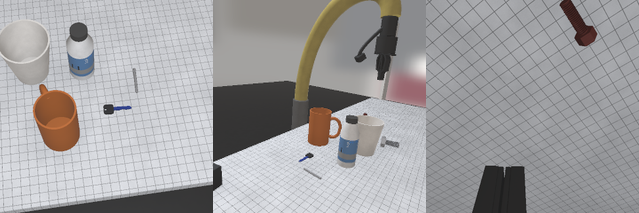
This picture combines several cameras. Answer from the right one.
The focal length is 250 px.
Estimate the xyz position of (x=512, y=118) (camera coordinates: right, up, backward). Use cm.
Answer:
(-2.8, -1.6, -34.0)

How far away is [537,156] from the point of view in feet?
1.27

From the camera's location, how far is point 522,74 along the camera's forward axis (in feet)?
0.99

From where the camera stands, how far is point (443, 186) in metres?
0.43

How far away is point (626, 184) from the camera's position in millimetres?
438

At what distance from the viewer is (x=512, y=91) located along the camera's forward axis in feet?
1.03

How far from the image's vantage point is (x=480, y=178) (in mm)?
417

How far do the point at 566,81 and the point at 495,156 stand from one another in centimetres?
16.4

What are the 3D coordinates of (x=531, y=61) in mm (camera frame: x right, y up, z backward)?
(-1, 51, -290)

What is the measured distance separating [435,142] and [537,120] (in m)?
0.15

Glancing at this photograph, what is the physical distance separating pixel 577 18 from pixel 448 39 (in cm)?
13.7

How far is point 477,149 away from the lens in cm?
37.5

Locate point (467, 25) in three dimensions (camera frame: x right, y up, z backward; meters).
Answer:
(-0.068, 0.084, -0.263)

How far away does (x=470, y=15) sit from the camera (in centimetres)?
25.7

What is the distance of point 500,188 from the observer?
0.10 meters
